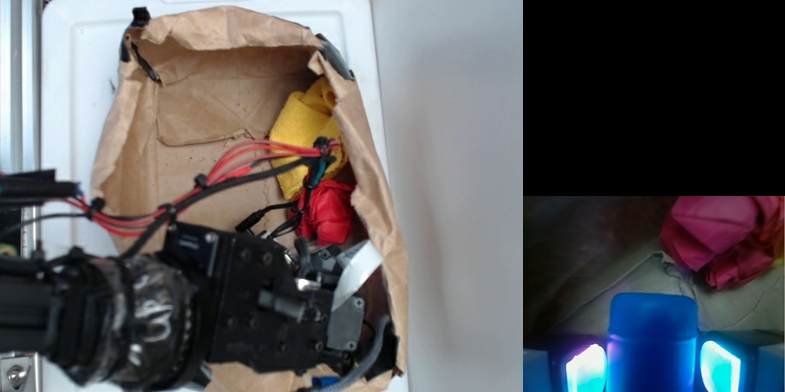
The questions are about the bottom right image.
the point at column 638, row 216 distance to camera: 7.0 cm
spatial distance the point at column 627, row 252 to the point at column 614, row 247: 0.8 cm
dist the point at column 638, row 216 to the point at column 558, row 318: 7.2 cm
distance between the point at column 621, row 230 and the point at column 560, row 299: 5.1 cm
camera depth of the point at column 627, row 252: 7.5 cm
the point at column 621, row 230 observed depth: 7.2 cm
the point at column 614, row 247 depth value: 7.3 cm
